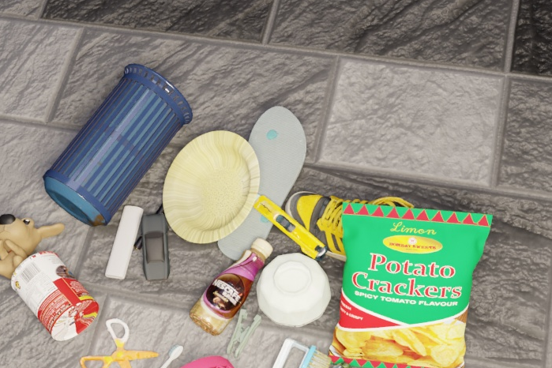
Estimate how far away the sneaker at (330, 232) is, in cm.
110.5
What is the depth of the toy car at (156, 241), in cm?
116.6
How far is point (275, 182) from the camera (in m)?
1.166
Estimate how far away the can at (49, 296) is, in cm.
113.4
